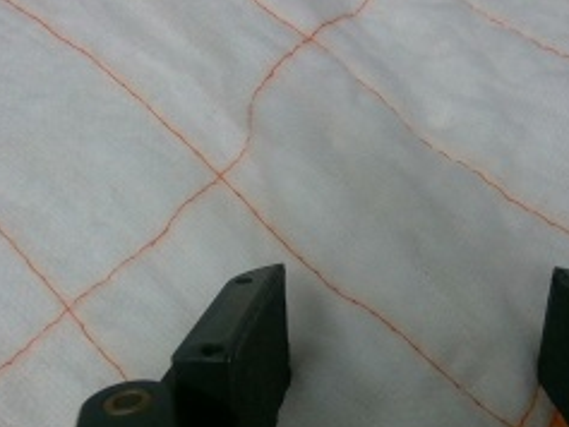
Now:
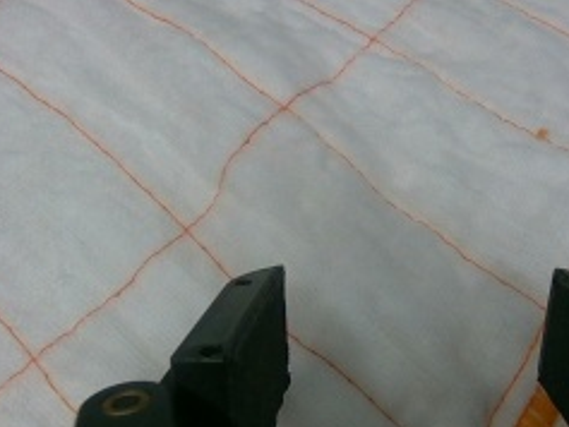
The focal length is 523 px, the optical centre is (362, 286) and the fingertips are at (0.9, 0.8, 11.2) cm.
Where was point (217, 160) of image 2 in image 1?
[244, 98]
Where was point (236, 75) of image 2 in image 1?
[255, 3]
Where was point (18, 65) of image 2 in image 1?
[37, 3]
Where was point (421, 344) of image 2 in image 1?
[468, 289]
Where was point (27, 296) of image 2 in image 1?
[60, 244]
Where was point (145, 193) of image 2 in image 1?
[175, 136]
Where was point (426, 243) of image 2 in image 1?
[466, 184]
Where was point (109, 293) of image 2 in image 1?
[143, 242]
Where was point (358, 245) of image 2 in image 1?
[396, 185]
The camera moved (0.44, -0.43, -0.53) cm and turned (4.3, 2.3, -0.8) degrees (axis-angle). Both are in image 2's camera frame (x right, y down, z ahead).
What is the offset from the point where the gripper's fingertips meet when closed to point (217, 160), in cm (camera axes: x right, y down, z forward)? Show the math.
Same point in image 1: (244, 98)
Lens distortion: small
Corrected for the turn = (244, 98) rotated by (-4.3, -2.3, 0.8) degrees = (227, 138)
Parallax in y = 138 - 160 = -22 px
Pixels from centre = 138 - 286 = -148 px
Depth = (focal length · move down - pixels from centre · move ahead) / parallax = (523 · (-0.43) - (-148) · (-0.53)) / (-22) = (-224.89 - 78.44) / (-22) = -303.33 / (-22) = 13.8 cm
Right of the camera = (x - centre x) · depth / focal length = (217 - 362) · 13.8 / 523 = -3.8 cm
Down from the camera = (y - centre y) · depth / focal length = (160 - 286) · 13.8 / 523 = -3.3 cm
From the fingertips = (right, down, depth) - fingertips = (-3.8, -3.3, 13.8) - (0.9, 0.8, 11.2) = (-4.7, -4.1, 2.6) cm
Between the fingers? no
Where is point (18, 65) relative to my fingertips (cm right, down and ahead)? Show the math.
Same point in image 1: (37, 3)
Lens distortion: small, but the parallax is too slight for a reliable depth
Depth by eye ≈ 15.4 cm
Right of the camera ≈ -10.3 cm
Down from the camera ≈ -6.6 cm
From the fingertips = (right, down, depth) - fingertips = (-10.3, -6.6, 15.4) - (0.9, 0.8, 11.2) = (-11.2, -7.4, 4.2) cm
Between the fingers? no
